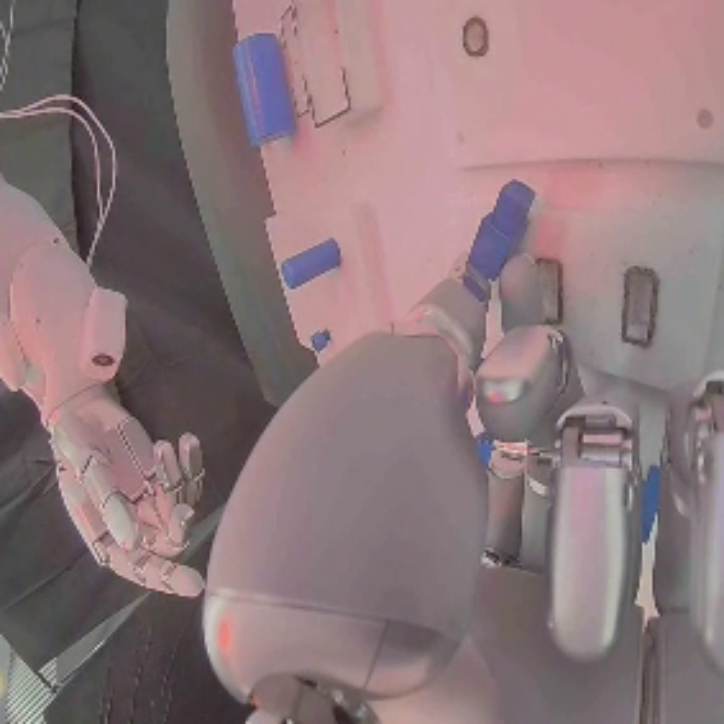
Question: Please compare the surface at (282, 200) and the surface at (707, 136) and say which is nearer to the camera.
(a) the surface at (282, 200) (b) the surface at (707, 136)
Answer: b

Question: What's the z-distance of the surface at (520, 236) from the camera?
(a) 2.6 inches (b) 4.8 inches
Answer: b

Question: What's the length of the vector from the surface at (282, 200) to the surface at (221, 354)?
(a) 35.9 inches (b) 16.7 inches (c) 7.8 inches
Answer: a

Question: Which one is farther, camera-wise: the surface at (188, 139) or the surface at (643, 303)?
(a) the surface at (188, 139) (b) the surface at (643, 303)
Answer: a

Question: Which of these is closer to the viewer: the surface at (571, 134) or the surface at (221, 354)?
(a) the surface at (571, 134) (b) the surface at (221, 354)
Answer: a

